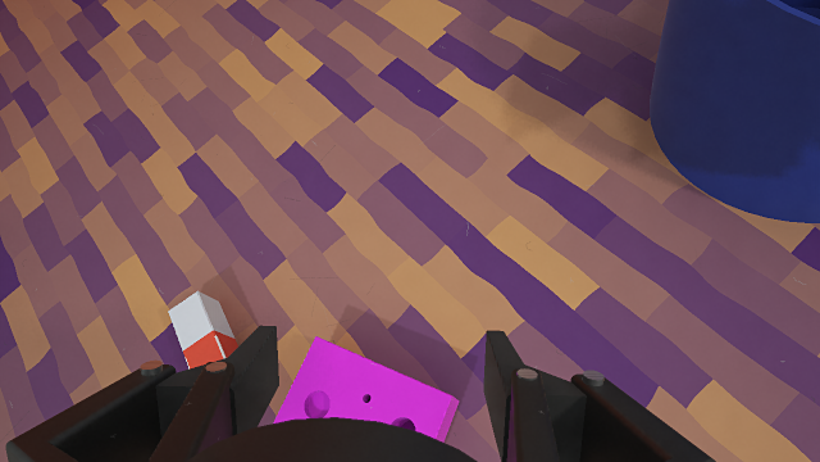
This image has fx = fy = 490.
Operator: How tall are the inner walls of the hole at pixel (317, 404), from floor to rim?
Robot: approx. 0.006m
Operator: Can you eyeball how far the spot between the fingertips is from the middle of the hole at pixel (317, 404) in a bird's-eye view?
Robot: approx. 0.071m
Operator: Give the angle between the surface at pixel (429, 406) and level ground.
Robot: approx. 0 degrees
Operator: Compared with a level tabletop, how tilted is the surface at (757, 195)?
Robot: approx. 86 degrees
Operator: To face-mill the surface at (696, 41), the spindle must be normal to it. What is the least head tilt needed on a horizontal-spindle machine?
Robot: approx. 1 degree
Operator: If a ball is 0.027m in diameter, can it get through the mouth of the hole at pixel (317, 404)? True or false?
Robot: false
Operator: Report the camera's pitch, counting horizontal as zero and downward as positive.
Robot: approx. 62 degrees
